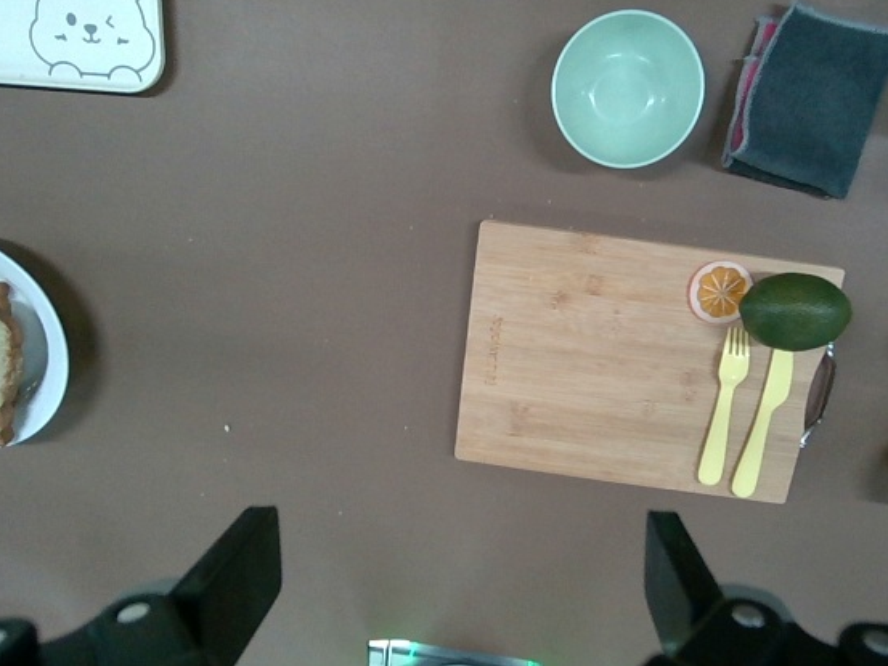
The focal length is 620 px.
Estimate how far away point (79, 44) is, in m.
0.559
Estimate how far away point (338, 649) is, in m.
0.699
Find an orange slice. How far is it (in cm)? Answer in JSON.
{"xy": [721, 281], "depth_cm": 55.3}
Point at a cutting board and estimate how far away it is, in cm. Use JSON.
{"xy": [590, 361], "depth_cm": 58.3}
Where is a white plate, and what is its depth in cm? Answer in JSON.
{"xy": [47, 365], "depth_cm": 61.9}
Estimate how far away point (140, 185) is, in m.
0.590
